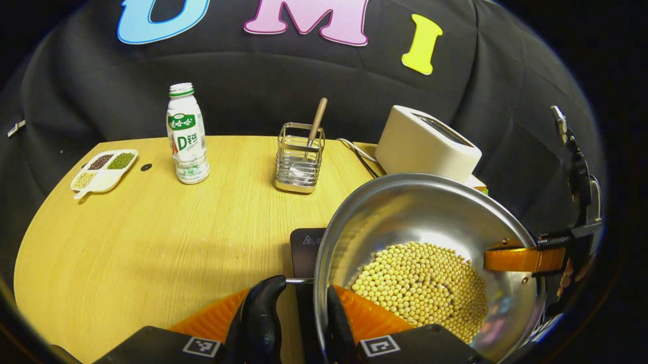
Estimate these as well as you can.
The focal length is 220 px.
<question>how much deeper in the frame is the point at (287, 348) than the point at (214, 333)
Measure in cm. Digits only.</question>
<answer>8.8</answer>
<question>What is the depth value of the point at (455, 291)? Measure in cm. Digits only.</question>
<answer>18.1</answer>
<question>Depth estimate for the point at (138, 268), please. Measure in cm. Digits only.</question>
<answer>17.4</answer>
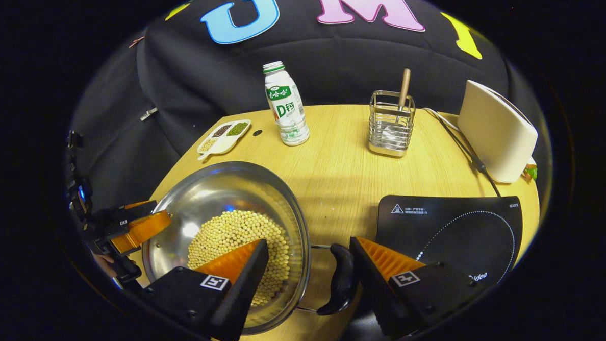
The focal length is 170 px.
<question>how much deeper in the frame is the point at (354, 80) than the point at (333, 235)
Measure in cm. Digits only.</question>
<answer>28.4</answer>
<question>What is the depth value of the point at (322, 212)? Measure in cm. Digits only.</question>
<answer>22.9</answer>
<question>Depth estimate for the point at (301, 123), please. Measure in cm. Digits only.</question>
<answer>32.7</answer>
